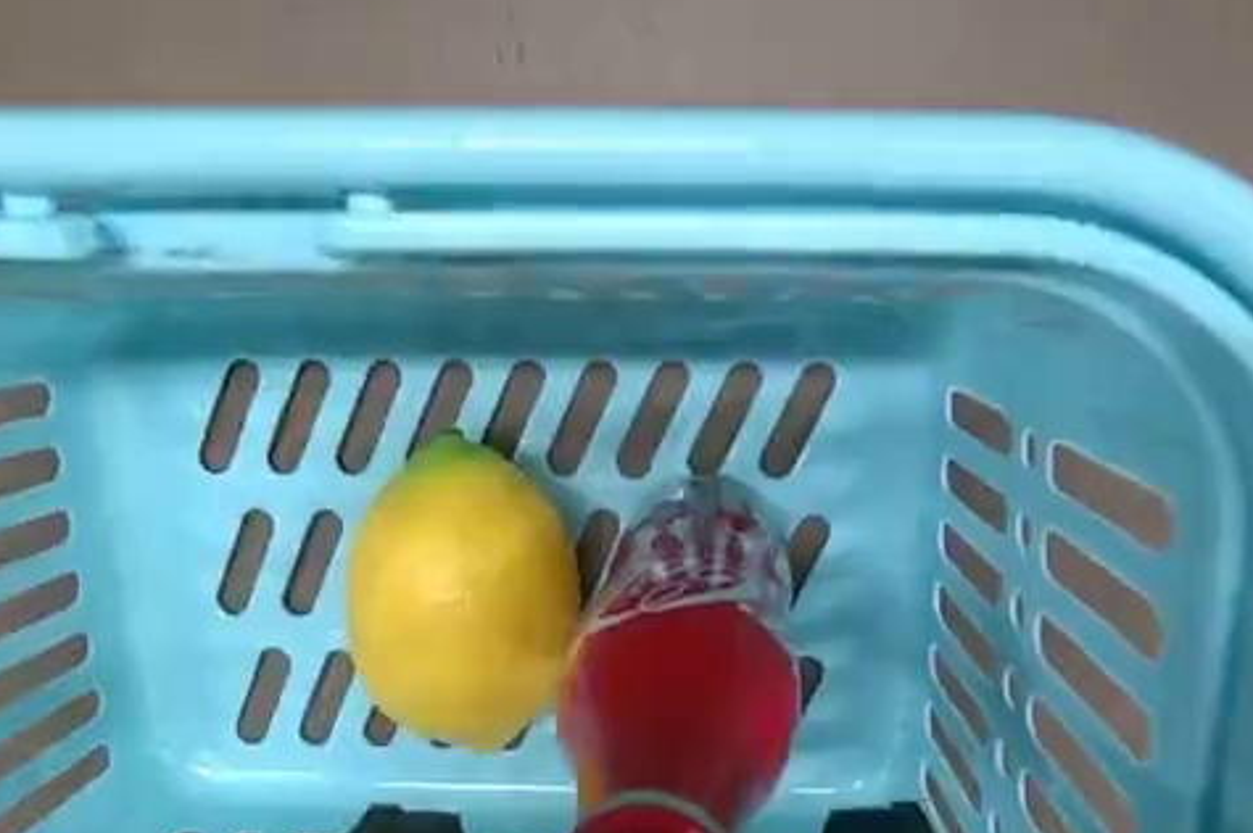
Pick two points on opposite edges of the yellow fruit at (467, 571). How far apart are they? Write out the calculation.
True span ≈ 8.2 cm
Opposite edges: (431, 739), (493, 453)
Span in the image = √((493 - 431)² + (739 - 453)²) = 293 px
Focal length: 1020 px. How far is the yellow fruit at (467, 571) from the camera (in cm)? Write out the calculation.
Depth = focal length · true span / span in the image = 1020 · 8.2 / 293 = 28.5 cm
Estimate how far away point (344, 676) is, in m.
0.336
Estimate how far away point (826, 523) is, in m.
0.316
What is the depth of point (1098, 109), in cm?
28.5
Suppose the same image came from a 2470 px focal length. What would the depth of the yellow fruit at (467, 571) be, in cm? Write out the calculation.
Depth = focal length · true span / span in the image = 2470 · 8.2 / 293 = 69.1 cm
